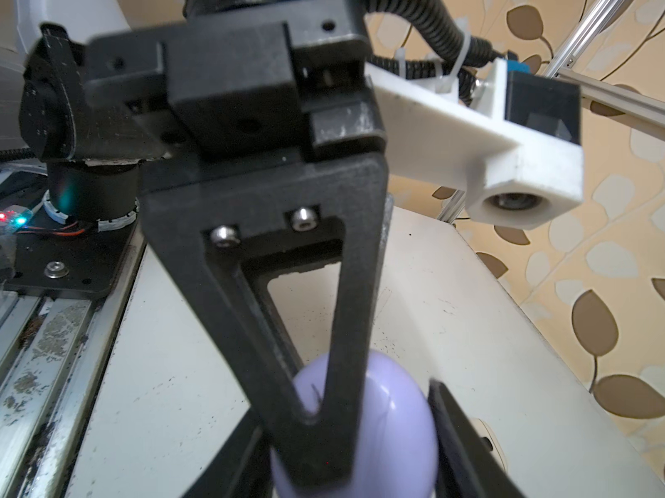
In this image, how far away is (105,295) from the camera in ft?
0.830

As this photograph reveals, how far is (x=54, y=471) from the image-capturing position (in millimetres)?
176

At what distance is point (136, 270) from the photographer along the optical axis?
11.40 inches

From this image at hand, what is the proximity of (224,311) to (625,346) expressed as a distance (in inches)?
27.78

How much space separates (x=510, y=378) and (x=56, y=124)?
1.886ft

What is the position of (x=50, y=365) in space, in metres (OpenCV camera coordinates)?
(-0.192, 0.075, 0.208)

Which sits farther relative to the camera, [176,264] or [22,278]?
[22,278]

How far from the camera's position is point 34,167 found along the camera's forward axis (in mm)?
275

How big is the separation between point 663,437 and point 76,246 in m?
0.831

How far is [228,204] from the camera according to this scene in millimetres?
72

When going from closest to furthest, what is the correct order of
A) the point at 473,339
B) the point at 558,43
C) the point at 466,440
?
the point at 466,440, the point at 473,339, the point at 558,43

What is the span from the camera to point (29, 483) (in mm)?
170

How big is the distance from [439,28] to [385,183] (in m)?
0.060

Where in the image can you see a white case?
[496,450]

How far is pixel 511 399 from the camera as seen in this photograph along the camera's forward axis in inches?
15.15

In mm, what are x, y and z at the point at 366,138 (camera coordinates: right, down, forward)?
(9, -26, 70)

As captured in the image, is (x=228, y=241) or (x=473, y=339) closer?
(x=228, y=241)

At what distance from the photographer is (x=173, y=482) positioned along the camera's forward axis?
19.3 centimetres
